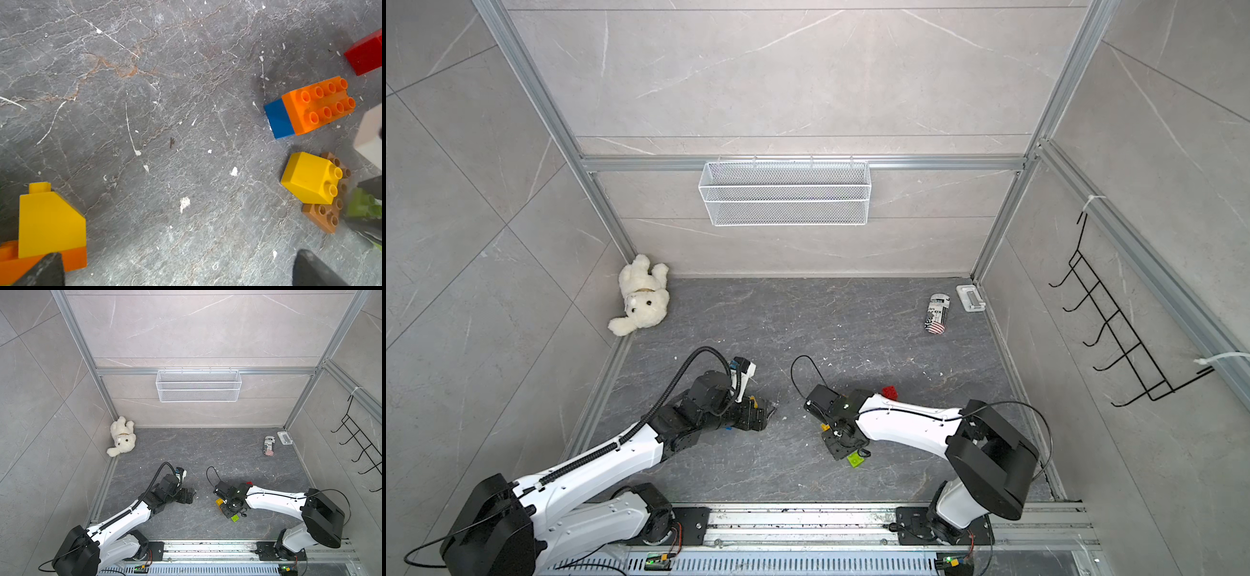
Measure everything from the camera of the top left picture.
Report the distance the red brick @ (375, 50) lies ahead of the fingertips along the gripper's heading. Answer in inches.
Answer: 8.7
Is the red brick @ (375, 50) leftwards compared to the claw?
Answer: No
